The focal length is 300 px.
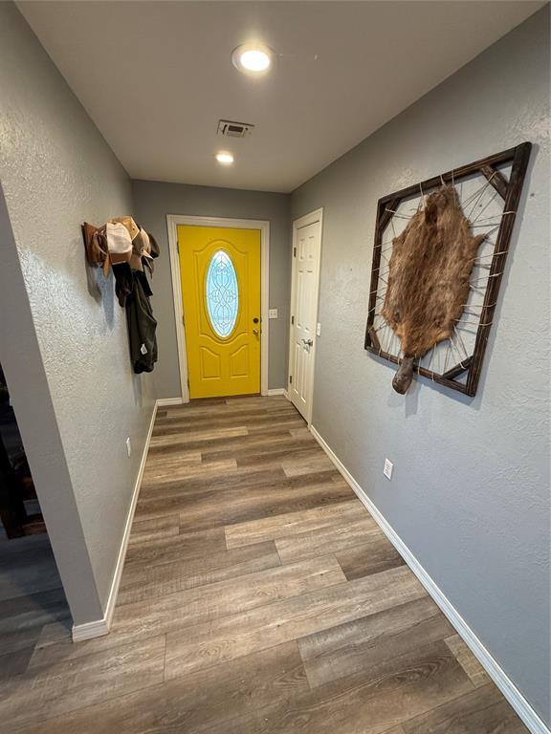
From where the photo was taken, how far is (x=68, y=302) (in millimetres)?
1198

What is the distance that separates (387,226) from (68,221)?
1.58 meters

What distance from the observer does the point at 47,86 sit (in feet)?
3.72

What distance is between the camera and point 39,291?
38.5 inches

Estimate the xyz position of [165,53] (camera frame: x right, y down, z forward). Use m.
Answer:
(-0.43, -1.21, 1.15)

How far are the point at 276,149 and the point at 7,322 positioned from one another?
1.95 m

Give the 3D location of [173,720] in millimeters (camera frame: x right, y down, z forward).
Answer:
(-367, 1273, 1078)

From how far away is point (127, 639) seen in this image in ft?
4.31

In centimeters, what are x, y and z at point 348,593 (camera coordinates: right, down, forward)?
(37, 116, 153)

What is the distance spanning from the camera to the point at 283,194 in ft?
10.7

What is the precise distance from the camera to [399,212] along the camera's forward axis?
161 centimetres

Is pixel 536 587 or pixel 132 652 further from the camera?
pixel 132 652

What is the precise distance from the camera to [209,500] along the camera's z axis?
2.13m

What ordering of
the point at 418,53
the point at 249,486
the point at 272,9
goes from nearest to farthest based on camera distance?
the point at 272,9 → the point at 418,53 → the point at 249,486

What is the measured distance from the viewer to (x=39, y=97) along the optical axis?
3.51ft

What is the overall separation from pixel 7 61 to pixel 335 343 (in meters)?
2.12

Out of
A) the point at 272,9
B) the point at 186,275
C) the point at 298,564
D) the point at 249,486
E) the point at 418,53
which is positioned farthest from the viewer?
the point at 186,275

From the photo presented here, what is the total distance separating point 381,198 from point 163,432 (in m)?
2.69

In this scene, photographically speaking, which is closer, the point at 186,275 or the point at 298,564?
the point at 298,564

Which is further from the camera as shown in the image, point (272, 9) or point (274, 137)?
point (274, 137)

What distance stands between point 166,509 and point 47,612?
0.73m

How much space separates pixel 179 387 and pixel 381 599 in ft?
9.28

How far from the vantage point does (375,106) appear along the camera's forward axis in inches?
59.6
